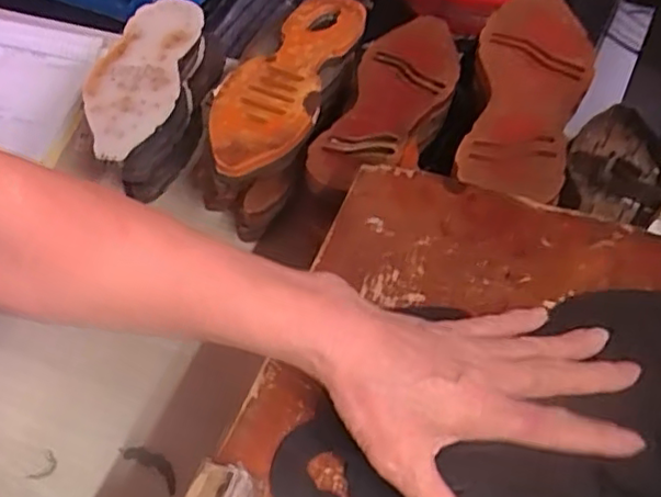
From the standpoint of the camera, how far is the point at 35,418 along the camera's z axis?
23.44 inches

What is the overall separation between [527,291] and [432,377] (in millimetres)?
140

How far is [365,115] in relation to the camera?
2.247 ft

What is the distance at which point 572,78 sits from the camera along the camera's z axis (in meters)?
0.720

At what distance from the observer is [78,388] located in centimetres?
61.7

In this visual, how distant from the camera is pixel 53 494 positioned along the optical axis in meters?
0.557

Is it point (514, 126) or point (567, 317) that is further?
point (514, 126)

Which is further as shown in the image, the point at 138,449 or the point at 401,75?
the point at 401,75

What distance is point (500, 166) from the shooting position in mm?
622

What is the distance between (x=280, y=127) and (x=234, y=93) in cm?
6.9

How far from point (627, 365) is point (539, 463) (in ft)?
0.276

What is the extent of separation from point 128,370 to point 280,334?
32.6 centimetres

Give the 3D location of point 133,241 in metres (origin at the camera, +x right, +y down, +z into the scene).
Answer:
(-0.104, -0.004, 0.349)

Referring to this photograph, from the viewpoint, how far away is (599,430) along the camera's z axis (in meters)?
0.386

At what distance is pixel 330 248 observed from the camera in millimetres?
501

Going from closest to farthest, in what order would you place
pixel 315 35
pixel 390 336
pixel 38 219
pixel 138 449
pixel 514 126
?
pixel 38 219 < pixel 390 336 < pixel 138 449 < pixel 514 126 < pixel 315 35

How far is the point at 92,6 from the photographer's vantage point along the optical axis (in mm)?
1092

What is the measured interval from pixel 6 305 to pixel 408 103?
0.455 metres

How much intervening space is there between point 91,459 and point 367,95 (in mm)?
439

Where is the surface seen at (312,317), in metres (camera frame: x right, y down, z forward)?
(-0.010, 0.037, 0.365)

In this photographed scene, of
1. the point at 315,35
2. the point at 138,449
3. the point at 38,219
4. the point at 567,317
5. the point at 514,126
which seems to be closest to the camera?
the point at 38,219

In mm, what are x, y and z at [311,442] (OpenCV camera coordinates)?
(-12, 116, 409)

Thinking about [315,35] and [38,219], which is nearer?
[38,219]
